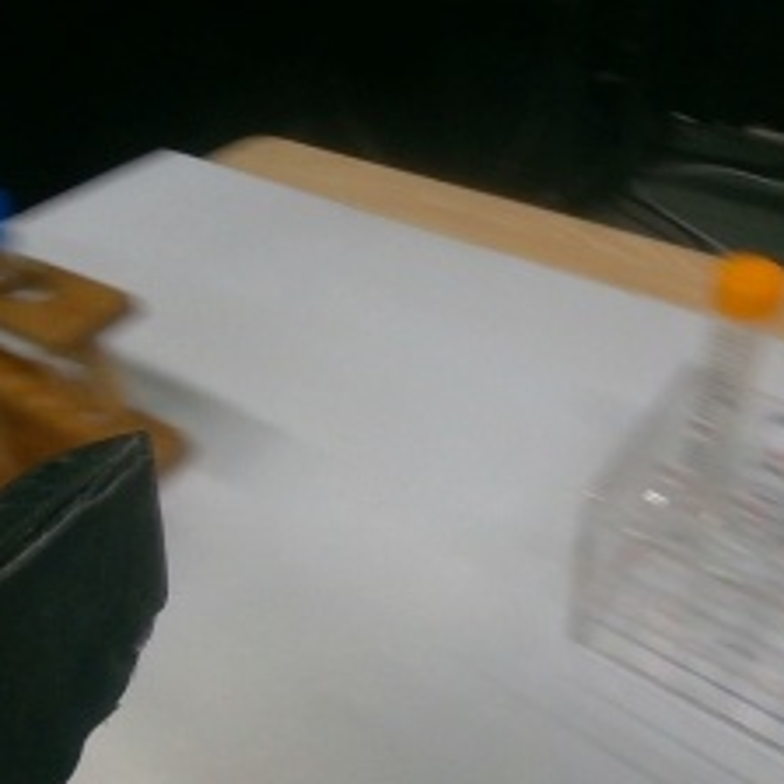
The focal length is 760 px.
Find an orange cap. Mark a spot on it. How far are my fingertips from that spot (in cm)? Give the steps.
Where the fingertips would meet: pixel (514, 463), depth ≈ 11.2 cm
Orange cap: pixel (750, 288), depth ≈ 21.4 cm
Forward = object depth − fingertip depth = 21.4 − 11.2 = 10.2 cm
Right of the fingertips ≈ 7.5 cm
Down from the fingertips ≈ -4.3 cm
Straight-line distance = √(forward² + right² + down²) = √(10.2² + 7.5² + (-4.3)²) = 13.4 cm
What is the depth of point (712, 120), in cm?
213.2
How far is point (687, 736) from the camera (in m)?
0.241
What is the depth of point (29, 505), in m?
0.070
